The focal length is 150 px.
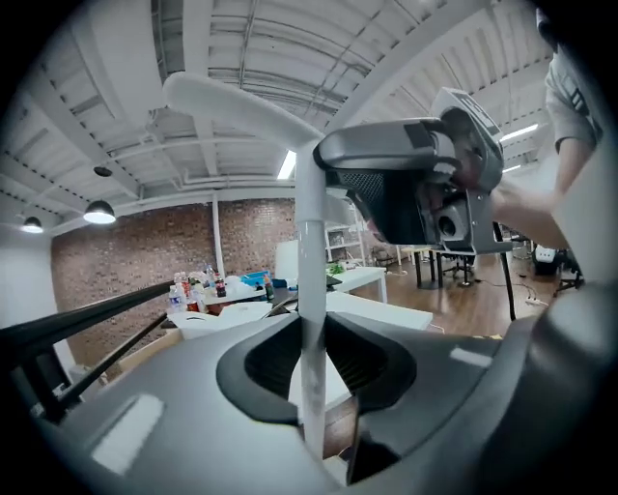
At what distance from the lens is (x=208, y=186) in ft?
7.935

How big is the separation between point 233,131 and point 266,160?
1028 millimetres

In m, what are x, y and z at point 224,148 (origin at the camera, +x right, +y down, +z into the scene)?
(-1.496, -1.657, 2.071)

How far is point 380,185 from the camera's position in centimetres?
11.6

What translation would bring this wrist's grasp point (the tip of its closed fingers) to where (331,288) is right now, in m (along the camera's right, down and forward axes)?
(0.157, 0.295, 0.977)

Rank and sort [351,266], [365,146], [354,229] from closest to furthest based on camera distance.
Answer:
1. [365,146]
2. [351,266]
3. [354,229]

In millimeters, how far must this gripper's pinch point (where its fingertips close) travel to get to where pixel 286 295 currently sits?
1022

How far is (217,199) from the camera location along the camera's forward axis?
2.765m

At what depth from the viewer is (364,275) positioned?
4.136 ft

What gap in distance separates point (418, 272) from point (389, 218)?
3107 mm

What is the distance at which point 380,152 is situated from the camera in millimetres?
78

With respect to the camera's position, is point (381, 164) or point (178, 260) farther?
point (178, 260)

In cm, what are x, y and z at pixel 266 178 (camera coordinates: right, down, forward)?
(-86.4, -129.8, 271.5)

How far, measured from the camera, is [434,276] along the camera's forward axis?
248.3cm

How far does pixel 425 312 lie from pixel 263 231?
3138 millimetres

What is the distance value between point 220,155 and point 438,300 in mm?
4409

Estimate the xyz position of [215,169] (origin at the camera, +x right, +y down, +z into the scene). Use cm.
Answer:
(-169.3, -132.1, 219.1)

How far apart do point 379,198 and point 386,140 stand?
0.179 ft

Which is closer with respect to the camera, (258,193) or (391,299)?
(391,299)

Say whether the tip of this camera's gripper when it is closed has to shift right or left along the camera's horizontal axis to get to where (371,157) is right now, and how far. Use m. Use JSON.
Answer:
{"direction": "right", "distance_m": 0.031}

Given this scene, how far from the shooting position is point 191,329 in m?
0.332

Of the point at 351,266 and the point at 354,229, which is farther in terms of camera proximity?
the point at 354,229

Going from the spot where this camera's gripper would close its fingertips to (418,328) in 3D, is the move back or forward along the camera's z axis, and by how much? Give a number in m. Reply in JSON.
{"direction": "forward", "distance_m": 0.259}

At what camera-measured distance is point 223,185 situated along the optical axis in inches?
101.19

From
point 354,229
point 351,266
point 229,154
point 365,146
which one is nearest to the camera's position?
point 365,146

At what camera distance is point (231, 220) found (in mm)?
2877

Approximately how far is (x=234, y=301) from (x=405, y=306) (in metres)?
2.261
